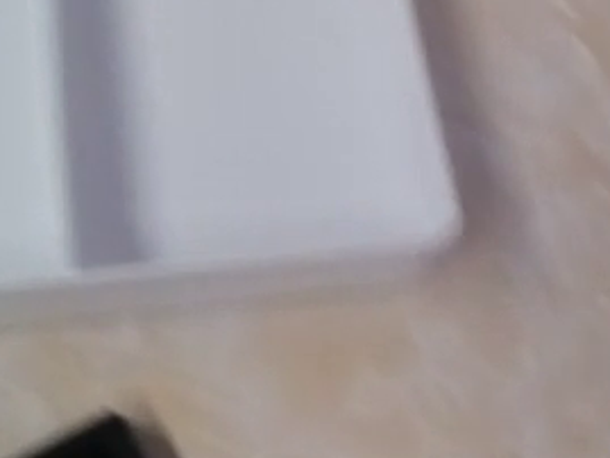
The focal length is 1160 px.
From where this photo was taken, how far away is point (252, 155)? 346mm
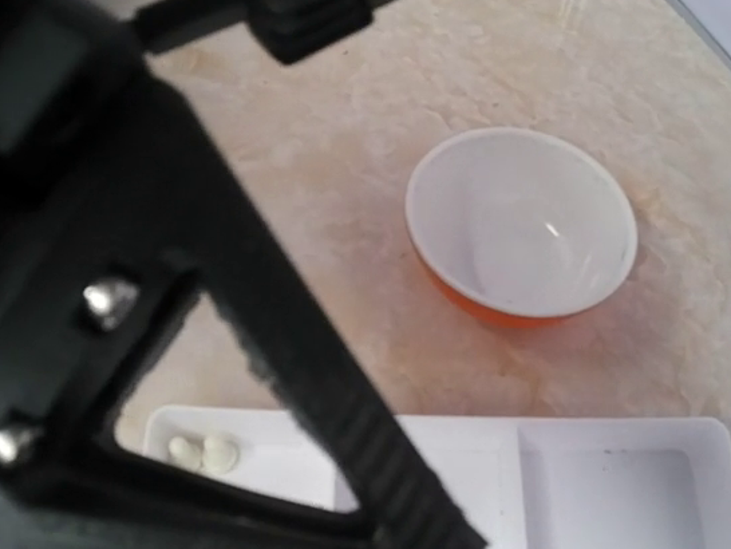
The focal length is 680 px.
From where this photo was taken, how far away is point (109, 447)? 108mm
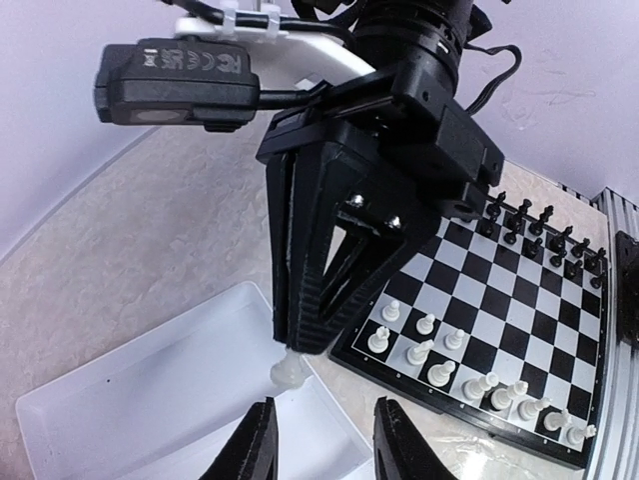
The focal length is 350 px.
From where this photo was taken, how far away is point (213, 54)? 93mm
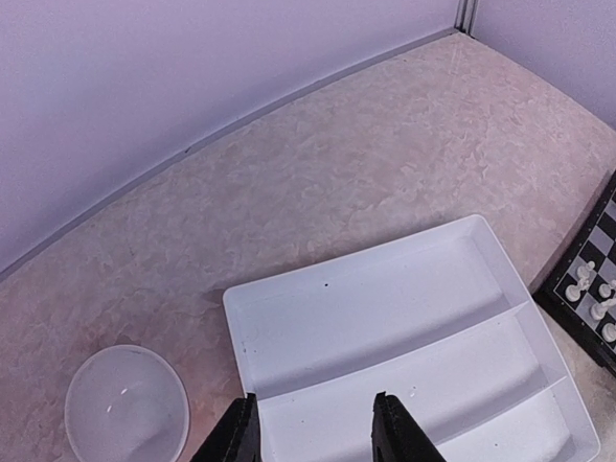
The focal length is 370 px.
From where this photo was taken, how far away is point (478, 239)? 360mm
